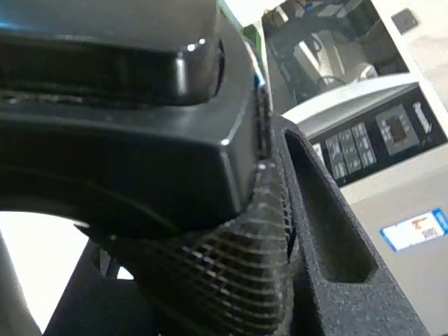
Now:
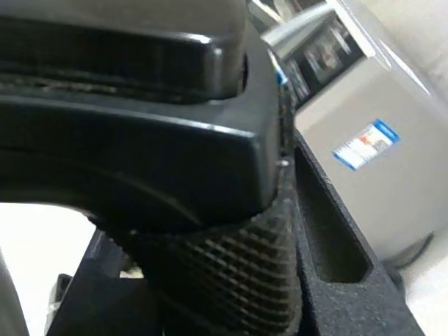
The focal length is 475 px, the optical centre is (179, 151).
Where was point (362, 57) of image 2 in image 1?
[444, 141]
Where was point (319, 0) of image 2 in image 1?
[406, 69]
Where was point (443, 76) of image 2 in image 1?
out of view
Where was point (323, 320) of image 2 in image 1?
on the gripper
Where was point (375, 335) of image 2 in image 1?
on the gripper
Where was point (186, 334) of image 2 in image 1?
on the gripper
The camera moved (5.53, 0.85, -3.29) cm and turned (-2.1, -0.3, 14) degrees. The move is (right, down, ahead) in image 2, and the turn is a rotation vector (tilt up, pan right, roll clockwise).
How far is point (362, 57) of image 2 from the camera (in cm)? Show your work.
In image 1: (444, 141)
Lens distortion: small
Without the rotation = (444, 141) rotated by (2.1, 0.3, -14) degrees = (436, 59)
Parallax in x = 436 - 362 = 74 px
Pixels from centre = 436 - 179 = 257 px
Depth = (focal length * move right - pixels from centre * move ahead) / parallax = (475 * 5.53 - 257 * (-3.29)) / 74 = (2626.75 - (-845.53)) / 74 = 3472.28 / 74 = 46.9 cm
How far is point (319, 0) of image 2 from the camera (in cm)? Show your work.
In image 1: (406, 69)
Lens distortion: small
Without the rotation = (406, 69) rotated by (2.1, 0.3, -14) degrees = (382, -3)
Parallax in x = 382 - 319 = 63 px
Pixels from centre = 382 - 179 = 203 px
Depth = (focal length * move right - pixels from centre * move ahead) / parallax = (475 * 5.53 - 203 * (-3.29)) / 63 = (2626.75 - (-667.87)) / 63 = 3294.62 / 63 = 52.3 cm
